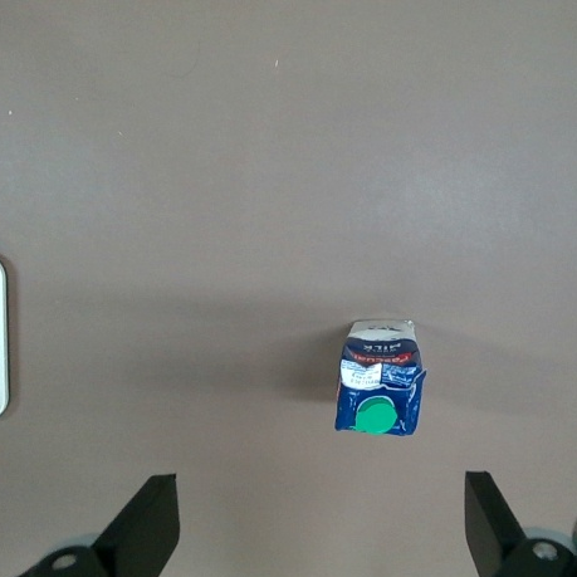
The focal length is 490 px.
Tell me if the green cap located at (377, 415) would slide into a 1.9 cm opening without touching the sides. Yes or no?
No.
